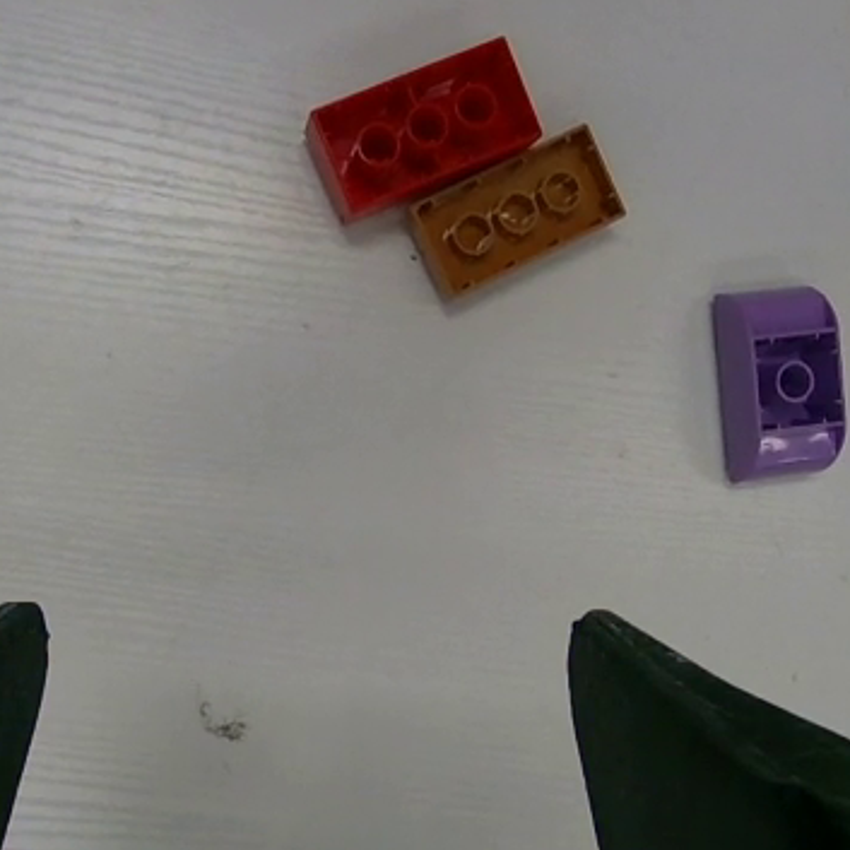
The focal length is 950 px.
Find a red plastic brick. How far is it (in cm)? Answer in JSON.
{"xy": [405, 138], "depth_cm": 27.4}
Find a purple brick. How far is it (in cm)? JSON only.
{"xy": [781, 347], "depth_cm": 30.0}
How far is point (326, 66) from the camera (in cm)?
28.9
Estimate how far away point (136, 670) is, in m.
0.294
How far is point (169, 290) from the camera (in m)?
0.287
